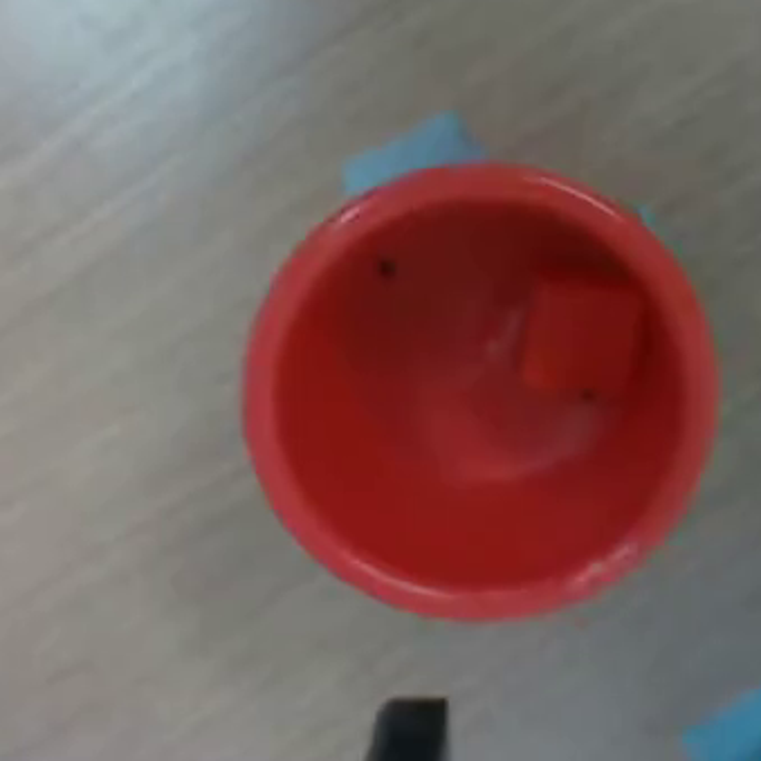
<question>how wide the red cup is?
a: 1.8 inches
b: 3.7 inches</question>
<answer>b: 3.7 inches</answer>
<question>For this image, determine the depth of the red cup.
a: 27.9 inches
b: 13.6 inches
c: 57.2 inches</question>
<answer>b: 13.6 inches</answer>
